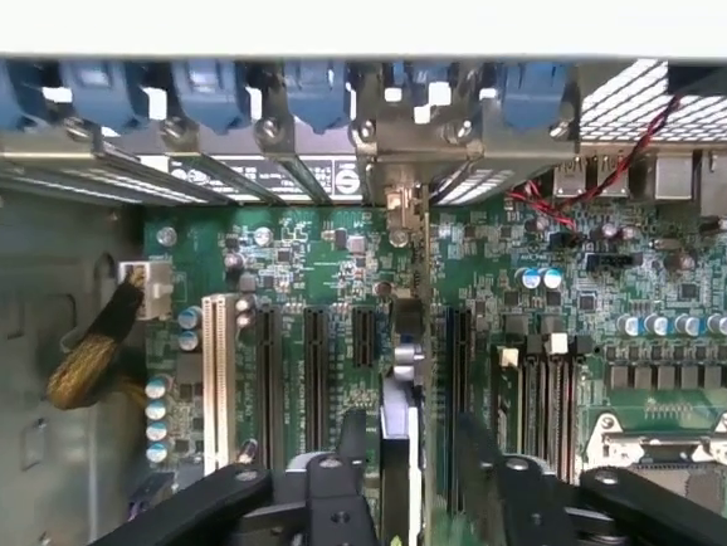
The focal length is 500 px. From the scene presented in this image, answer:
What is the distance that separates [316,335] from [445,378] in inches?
2.32

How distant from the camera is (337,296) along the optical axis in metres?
0.215

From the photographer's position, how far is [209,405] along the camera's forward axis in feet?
0.677

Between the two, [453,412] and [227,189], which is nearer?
[227,189]

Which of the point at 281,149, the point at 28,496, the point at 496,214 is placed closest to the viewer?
the point at 281,149

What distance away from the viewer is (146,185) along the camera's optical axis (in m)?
0.154

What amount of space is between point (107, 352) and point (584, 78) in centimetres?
14.9

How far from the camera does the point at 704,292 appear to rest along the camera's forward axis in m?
0.213

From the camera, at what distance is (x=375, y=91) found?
10.2cm

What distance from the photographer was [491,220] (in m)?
0.213

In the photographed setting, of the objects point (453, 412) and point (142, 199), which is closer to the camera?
point (142, 199)

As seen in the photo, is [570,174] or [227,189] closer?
[227,189]

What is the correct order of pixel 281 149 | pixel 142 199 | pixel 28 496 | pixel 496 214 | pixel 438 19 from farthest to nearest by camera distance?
pixel 496 214
pixel 142 199
pixel 28 496
pixel 281 149
pixel 438 19

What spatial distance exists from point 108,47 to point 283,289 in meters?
0.156

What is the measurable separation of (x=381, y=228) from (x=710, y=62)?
15.5cm

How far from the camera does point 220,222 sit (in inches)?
8.46

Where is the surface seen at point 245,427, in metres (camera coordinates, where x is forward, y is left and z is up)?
(0.216, 0.051, -0.067)

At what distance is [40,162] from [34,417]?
0.090 meters

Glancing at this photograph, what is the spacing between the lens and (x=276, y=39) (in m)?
0.063

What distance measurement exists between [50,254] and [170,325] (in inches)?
2.37

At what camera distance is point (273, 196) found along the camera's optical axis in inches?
7.63

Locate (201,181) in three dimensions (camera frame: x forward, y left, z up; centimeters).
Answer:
(14.9, 4.8, 2.7)

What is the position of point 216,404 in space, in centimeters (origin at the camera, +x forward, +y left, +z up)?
(20.9, 6.2, -5.5)
